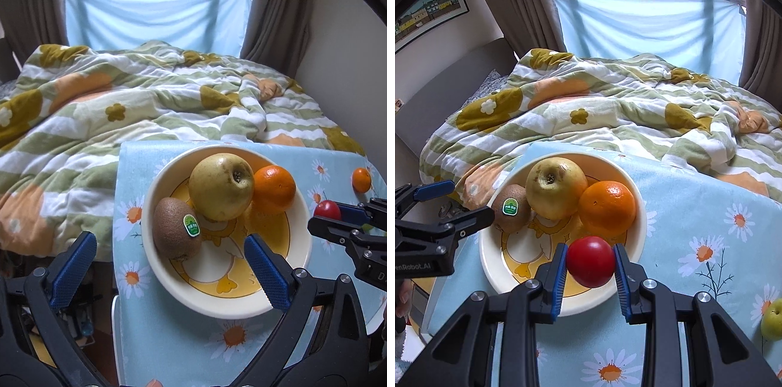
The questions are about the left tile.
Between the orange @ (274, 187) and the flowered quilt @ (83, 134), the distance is 53.3 centimetres.
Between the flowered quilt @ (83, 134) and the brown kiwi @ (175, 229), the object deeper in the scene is the flowered quilt.
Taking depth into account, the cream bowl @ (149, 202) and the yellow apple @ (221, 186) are 7.1 centimetres apart.
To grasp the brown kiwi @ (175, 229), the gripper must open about 4.3 centimetres.
